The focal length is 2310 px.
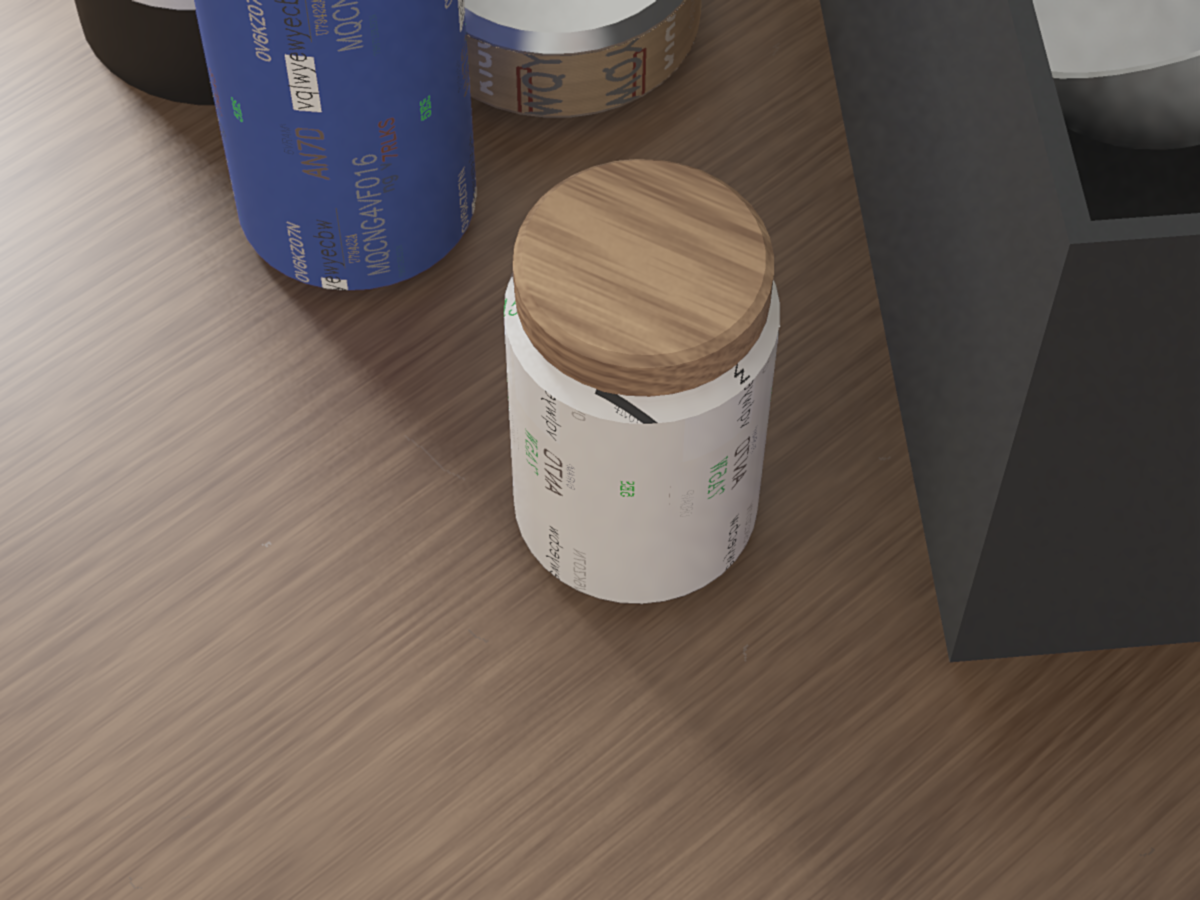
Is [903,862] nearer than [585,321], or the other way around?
[585,321]

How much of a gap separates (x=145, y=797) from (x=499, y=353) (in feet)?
0.50

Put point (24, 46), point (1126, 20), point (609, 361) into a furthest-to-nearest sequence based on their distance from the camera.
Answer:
point (24, 46)
point (1126, 20)
point (609, 361)

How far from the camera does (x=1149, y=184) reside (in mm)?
652

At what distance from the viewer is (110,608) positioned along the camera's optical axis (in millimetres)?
581

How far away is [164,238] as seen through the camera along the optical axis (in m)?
0.64

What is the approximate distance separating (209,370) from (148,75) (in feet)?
0.33

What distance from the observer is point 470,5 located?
644 mm

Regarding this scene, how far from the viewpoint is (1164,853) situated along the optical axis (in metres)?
0.55

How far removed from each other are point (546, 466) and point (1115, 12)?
0.722ft

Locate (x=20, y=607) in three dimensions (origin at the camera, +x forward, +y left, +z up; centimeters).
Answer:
(58.1, 14.6, -4.0)

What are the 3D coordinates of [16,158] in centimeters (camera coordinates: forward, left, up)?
(65.9, 16.7, 8.3)

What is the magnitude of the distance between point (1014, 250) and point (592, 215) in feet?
0.31

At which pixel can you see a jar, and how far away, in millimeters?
(639, 377), 496 millimeters

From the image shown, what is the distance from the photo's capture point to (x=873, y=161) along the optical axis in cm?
62.5

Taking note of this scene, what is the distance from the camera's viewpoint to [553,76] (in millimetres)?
648

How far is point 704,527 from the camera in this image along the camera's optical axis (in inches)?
21.76

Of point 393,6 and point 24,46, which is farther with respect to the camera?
point 24,46
